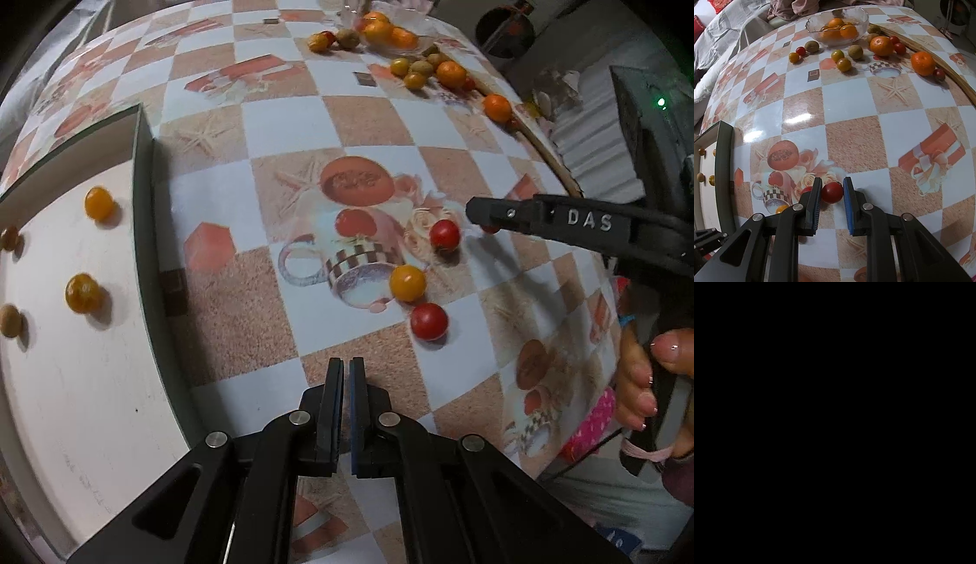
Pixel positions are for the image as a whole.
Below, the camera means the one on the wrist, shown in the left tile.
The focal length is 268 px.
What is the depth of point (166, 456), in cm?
10.1
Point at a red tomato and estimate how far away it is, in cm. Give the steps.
Pixel: (429, 321)
Opposite edges: (429, 302), (429, 341)
Size in pixels = 341 - 302 = 39 px
Physical size ≈ 2.2 cm
Distance from the camera = focal length · physical size / size in pixels = 268 · 2.2 / 39 = 15.1 cm
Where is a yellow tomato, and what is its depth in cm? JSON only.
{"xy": [408, 282], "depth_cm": 14.8}
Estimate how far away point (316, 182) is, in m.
0.160
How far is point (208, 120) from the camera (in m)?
0.145
